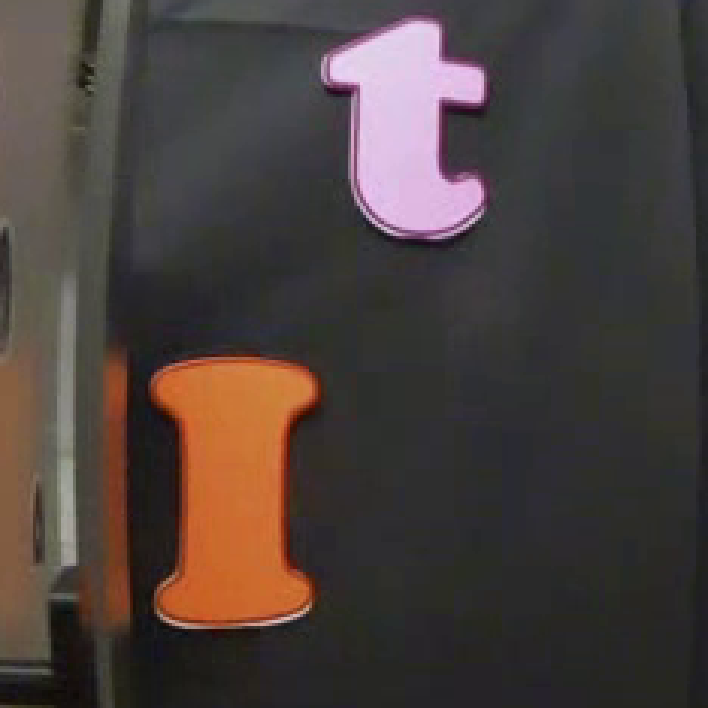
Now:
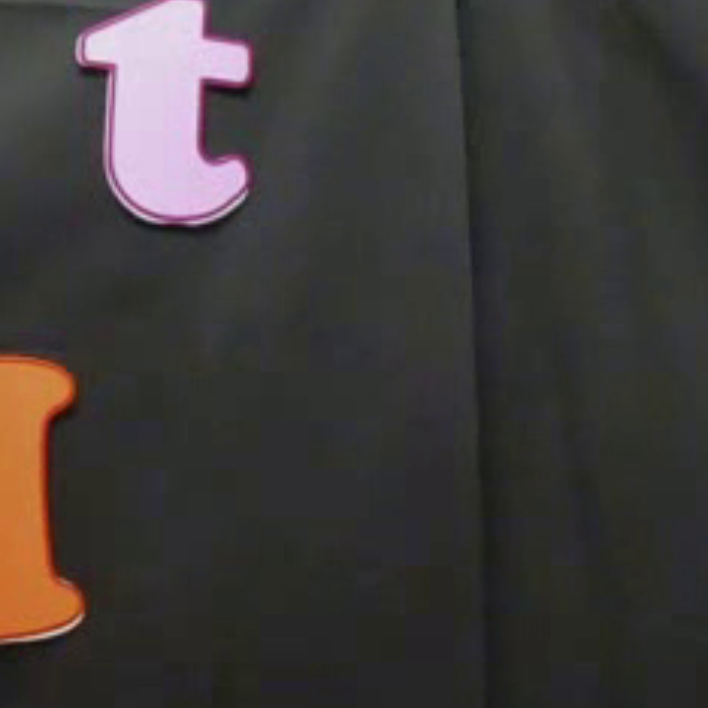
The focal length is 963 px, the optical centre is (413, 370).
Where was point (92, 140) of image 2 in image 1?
[338, 157]
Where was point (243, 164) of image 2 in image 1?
[480, 182]
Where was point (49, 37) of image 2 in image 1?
[295, 58]
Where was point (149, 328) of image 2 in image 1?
[391, 336]
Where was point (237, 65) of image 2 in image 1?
[473, 86]
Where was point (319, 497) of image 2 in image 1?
[546, 503]
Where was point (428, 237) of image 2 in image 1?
[659, 255]
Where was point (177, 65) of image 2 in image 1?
[417, 86]
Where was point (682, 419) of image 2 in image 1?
out of view
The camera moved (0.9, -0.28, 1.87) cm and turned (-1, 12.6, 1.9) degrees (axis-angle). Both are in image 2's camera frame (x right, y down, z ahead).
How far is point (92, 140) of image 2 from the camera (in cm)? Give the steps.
In image 1: (338, 157)
Lens distortion: too large to triangulate
Depth by eye ≈ 39.5 cm
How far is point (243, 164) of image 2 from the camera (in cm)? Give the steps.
In image 1: (480, 182)
Lens distortion: too large to triangulate
Depth by eye ≈ 43.5 cm
